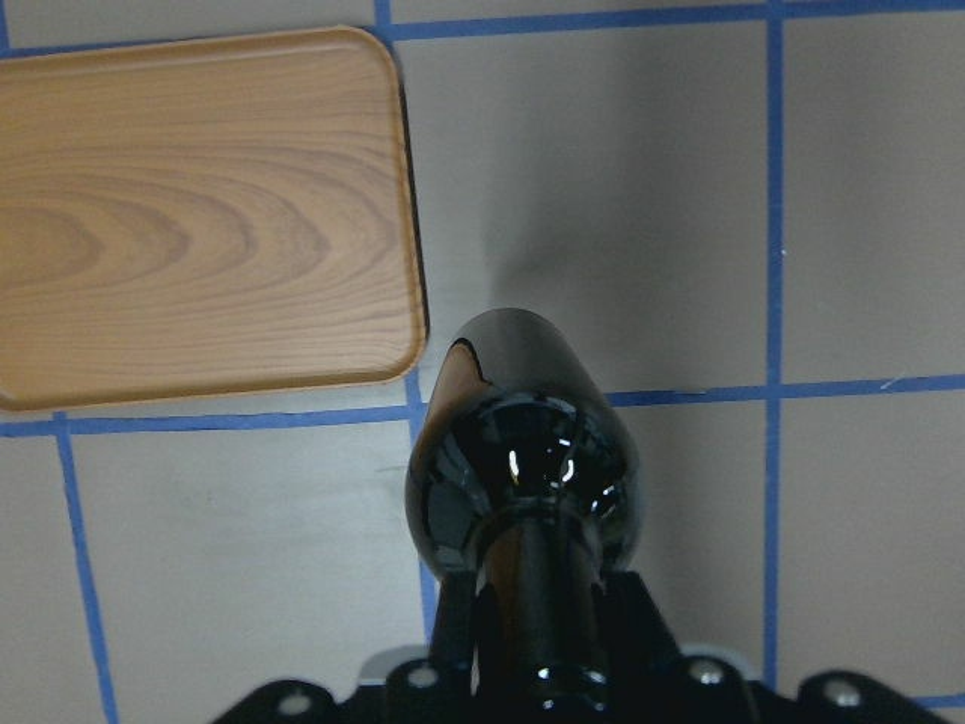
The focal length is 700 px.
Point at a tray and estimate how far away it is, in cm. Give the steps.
Pixel: (208, 227)
Opposite edges: (187, 43), (215, 394)
Apparent span = sqrt((215 - 187)**2 + (394 - 43)**2) = 352 px
Physical span ~ 22.3 cm
Depth = focal length * physical span / apparent span = 700 * 22.3 / 352 = 44.3 cm
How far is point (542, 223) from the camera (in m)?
0.453
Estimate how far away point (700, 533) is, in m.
0.488
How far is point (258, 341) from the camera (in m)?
0.463
